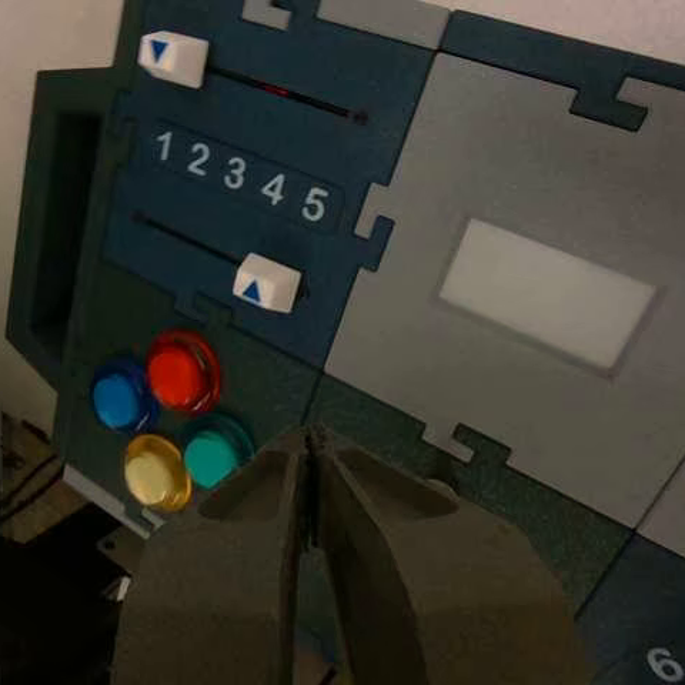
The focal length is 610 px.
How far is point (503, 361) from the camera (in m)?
0.17
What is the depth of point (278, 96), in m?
0.18
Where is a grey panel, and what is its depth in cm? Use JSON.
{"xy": [587, 300], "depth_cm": 15.5}
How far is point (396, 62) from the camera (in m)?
0.16
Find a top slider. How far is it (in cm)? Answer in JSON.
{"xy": [174, 59], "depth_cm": 18.0}
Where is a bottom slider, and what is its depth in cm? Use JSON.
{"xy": [266, 283], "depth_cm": 18.3}
